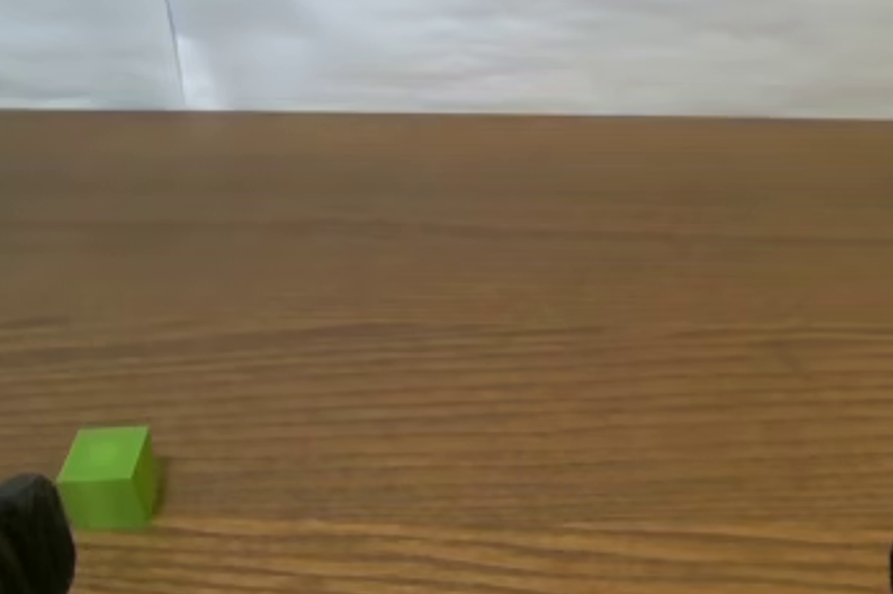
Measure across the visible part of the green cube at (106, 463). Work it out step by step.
True size ≈ 3.7 cm
Edge pixels: (105, 427), (110, 529)
Size in pixels = sqrt((110 - 105)^2 + (529 - 427)^2) = 102 px
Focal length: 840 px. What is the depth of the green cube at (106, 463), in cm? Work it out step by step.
Depth = focal length * true size / size in pixels = 840 * 3.7 / 102 = 30.5 cm
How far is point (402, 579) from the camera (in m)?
0.29
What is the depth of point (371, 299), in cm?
43.1
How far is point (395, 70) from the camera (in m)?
0.62
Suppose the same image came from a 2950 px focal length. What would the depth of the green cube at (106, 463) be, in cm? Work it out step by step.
Depth = focal length * true size / size in pixels = 2950 * 3.7 / 102 = 107.0 cm
